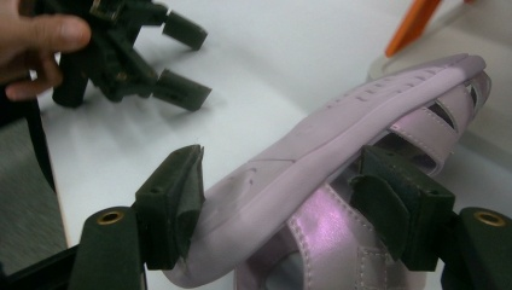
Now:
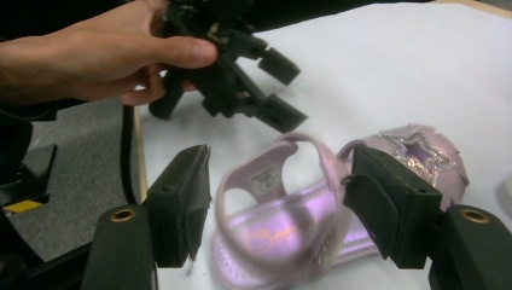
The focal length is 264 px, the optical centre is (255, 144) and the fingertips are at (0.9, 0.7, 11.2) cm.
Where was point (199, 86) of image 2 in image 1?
[84, 70]
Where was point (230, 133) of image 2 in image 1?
[141, 116]
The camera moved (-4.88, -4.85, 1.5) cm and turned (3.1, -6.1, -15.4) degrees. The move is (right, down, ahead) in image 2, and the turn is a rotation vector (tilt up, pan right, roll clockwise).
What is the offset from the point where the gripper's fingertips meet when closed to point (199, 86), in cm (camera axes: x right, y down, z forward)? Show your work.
Same point in image 1: (84, 70)
Lens distortion: small
Corrected for the turn = (84, 70) rotated by (-3.1, 6.1, 15.4) degrees = (145, 53)
Parallax in x = 145 - 199 = -54 px
Pixels from centre = 145 - 255 = -110 px
Depth = (focal length * move right - pixels from centre * move ahead) / parallax = (264 * (-4.88) - (-110) * 1.5) / (-54) = (-1288.32 - (-165)) / (-54) = -1123.32 / (-54) = 20.8 cm
Right of the camera = (x - centre x) * depth / focal length = (199 - 255) * 20.8 / 264 = -4.4 cm
Down from the camera = (y - centre y) * depth / focal length = (86 - 144) * 20.8 / 264 = -4.6 cm
From the fingertips = (right, down, depth) - fingertips = (-4.4, -4.6, 20.8) - (0.9, 0.7, 11.2) = (-5.3, -5.3, 9.6) cm
Would the fingertips close on that exact spot? no
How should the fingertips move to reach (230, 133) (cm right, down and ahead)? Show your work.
Same point in image 1: (141, 116)
Lens distortion: small
Corrected for the turn = (141, 116) rotated by (-3.1, 6.1, 15.4) degrees = (182, 107)
Parallax in x = 182 - 230 = -48 px
Pixels from centre = 182 - 255 = -73 px
Depth = (focal length * move right - pixels from centre * move ahead) / parallax = (264 * (-4.88) - (-73) * 1.5) / (-48) = (-1288.32 - (-109.5)) / (-48) = -1178.82 / (-48) = 24.6 cm
Right of the camera = (x - centre x) * depth / focal length = (230 - 255) * 24.6 / 264 = -2.3 cm
Down from the camera = (y - centre y) * depth / focal length = (133 - 144) * 24.6 / 264 = -1.0 cm
From the fingertips = (right, down, depth) - fingertips = (-2.3, -1.0, 24.6) - (0.9, 0.7, 11.2) = (-3.2, -1.7, 13.4) cm
Would the fingertips close on that exact spot? no
